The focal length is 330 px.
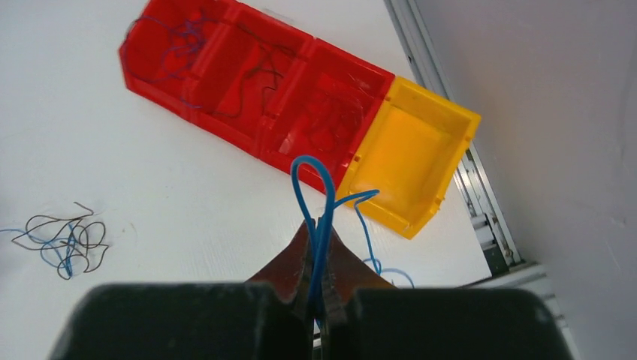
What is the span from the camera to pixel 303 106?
0.500 metres

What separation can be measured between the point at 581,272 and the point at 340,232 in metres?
0.300

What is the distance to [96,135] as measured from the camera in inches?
20.85

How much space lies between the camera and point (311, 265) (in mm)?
91

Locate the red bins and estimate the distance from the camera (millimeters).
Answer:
(219, 126), 466 millimeters

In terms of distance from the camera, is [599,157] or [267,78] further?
[267,78]

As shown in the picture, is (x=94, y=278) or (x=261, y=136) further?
(x=94, y=278)

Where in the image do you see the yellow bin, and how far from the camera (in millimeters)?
[451, 121], 438 millimeters

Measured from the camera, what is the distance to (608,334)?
0.378m

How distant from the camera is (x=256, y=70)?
20.26 inches

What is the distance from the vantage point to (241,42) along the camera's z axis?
48.3 centimetres

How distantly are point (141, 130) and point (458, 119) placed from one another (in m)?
0.482

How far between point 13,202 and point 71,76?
0.749ft

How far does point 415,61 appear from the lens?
0.530 metres

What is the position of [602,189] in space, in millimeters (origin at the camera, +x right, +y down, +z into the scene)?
(275, 6, 312)

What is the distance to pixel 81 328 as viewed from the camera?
30 millimetres

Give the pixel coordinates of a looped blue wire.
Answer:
[309, 181]

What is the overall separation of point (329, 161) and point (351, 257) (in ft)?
1.311

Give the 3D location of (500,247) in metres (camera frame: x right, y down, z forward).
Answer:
(0.276, 0.099, 0.489)

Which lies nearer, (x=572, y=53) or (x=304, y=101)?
(x=572, y=53)
